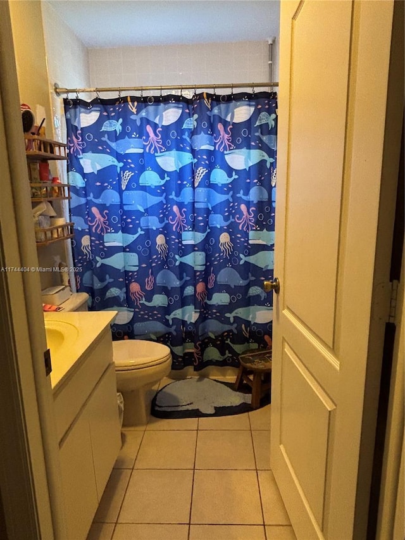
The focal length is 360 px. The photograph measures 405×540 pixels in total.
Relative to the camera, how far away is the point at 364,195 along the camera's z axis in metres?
0.82

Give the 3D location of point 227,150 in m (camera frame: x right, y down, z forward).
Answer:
(0.16, -0.78, 2.37)

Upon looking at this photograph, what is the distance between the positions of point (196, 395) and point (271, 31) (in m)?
2.61

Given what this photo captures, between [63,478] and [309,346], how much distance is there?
89 cm

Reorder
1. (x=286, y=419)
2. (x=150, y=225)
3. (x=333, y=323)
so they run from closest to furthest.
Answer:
(x=333, y=323) → (x=286, y=419) → (x=150, y=225)

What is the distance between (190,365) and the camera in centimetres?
274

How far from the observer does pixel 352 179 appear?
0.87 m

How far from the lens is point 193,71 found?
2.79m

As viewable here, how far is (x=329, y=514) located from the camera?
1089mm

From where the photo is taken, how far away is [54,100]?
7.48 feet

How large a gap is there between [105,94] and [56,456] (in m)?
2.59

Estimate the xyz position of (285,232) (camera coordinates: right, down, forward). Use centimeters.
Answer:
(32, -15, 142)

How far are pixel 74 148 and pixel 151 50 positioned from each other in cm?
106

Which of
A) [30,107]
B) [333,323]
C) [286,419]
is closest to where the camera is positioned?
[333,323]

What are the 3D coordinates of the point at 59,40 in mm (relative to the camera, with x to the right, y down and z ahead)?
(-918, -1467, 2312)

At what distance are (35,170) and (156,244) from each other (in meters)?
0.89

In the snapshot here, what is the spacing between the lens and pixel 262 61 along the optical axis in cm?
274

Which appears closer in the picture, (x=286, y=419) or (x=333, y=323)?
(x=333, y=323)

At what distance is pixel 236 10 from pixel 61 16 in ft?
3.66

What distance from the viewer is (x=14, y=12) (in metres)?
1.83

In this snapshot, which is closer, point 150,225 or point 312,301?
point 312,301

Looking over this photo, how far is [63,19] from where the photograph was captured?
2354mm

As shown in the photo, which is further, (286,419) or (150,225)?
(150,225)
